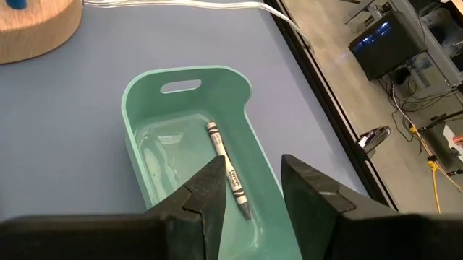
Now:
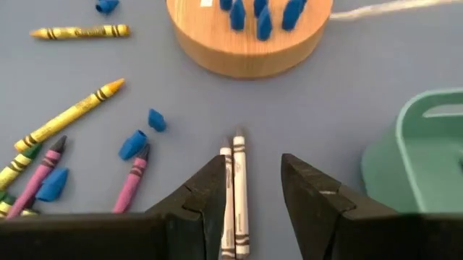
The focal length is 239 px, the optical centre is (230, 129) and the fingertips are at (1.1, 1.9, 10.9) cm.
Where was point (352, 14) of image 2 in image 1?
[108, 2]
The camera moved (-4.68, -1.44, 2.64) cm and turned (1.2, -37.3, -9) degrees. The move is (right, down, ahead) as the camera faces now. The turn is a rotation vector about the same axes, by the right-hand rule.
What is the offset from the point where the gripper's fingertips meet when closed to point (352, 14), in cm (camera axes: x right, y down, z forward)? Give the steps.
Same point in image 1: (108, 2)
Lens distortion: small
Without the rotation = (108, 2) rotated by (-1.2, 37.3, 9) degrees = (292, 13)
Disparity in x = 292 − 352 = -60 px
Pixels from centre = 292 − 230 = 62 px
Depth = (focal length × move right − pixels from centre × move ahead) ÷ disparity = (239 × (-4.68) − 62 × 2.64) ÷ (-60) = (-1118.52 − 163.68) ÷ (-60) = -1282.2 ÷ (-60) = 21.4 cm
Right of the camera ≈ 11.1 cm
Down from the camera ≈ -10.4 cm
From the fingertips = (right, down, depth) − fingertips = (11.1, -10.4, 21.4) − (1.1, 1.9, 10.9) = (10.0, -12.3, 10.5) cm
Between the fingers? no
